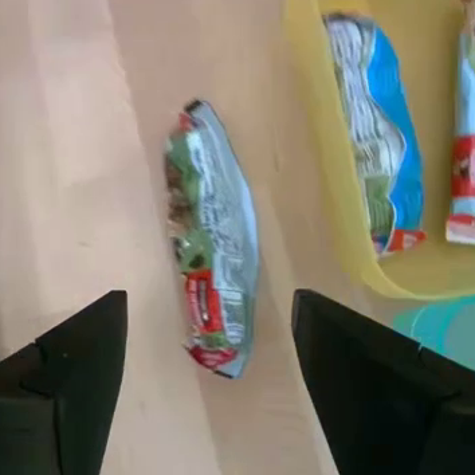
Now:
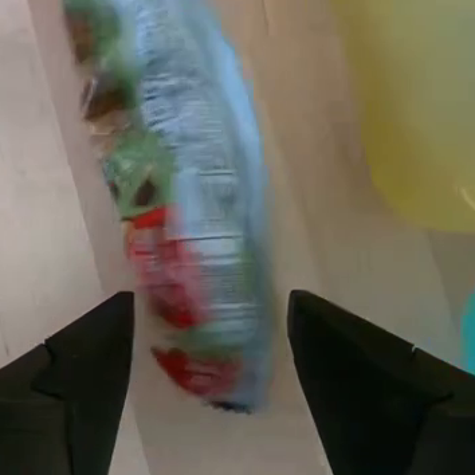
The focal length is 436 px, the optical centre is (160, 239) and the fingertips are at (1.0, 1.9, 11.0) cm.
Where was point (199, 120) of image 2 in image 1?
[228, 227]
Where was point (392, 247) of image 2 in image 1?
[345, 298]
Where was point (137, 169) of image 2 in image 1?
[193, 247]
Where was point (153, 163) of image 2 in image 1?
[204, 246]
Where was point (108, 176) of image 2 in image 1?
[175, 249]
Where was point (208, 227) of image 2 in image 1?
[227, 284]
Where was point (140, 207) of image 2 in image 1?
[192, 268]
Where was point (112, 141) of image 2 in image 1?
[180, 230]
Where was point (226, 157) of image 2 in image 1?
[238, 249]
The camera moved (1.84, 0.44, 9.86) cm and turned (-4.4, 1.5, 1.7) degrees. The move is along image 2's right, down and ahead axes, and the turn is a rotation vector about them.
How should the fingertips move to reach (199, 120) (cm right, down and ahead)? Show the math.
Match in image 1: (228, 227)
Lens distortion: small
With the camera's turn undone = (228, 227) rotated by (4.4, -1.5, -1.7) degrees = (216, 192)
Shift in y = 192 - 120 = 72 px
Pixels from centre = 192 - 239 = -47 px
Depth = (focal length * move down - pixels from centre * move ahead) / shift = (436 * 0.44 - (-47) * 9.86) / 72 = (191.84 - (-463.42)) / 72 = 655.26 / 72 = 9.1 cm
Right of the camera = (x - centre x) * depth / focal length = (199 - 160) * 9.1 / 436 = 0.8 cm
Down from the camera = (y - centre y) * depth / focal length = (120 - 239) * 9.1 / 436 = -2.5 cm
Offset = (right, down, depth) - fingertips = (0.8, -2.5, 9.1) - (1.0, 1.9, 11.0) = (-0.2, -4.4, -1.9) cm
Between the fingers? no
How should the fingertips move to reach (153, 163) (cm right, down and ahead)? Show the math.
Match in image 1: (204, 246)
Lens distortion: small
With the camera's turn undone = (204, 246) rotated by (4.4, -1.5, -1.7) degrees = (192, 211)
Shift in y = 211 - 163 = 48 px
Pixels from centre = 211 - 239 = -28 px
Depth = (focal length * move down - pixels from centre * move ahead) / shift = (436 * 0.44 - (-28) * 9.86) / 48 = (191.84 - (-276.08)) / 48 = 467.92 / 48 = 9.7 cm
Right of the camera = (x - centre x) * depth / focal length = (153 - 160) * 9.7 / 436 = -0.2 cm
Down from the camera = (y - centre y) * depth / focal length = (163 - 239) * 9.7 / 436 = -1.7 cm
Offset = (right, down, depth) - fingertips = (-0.2, -1.7, 9.7) - (1.0, 1.9, 11.0) = (-1.2, -3.6, -1.3) cm
Between the fingers? no
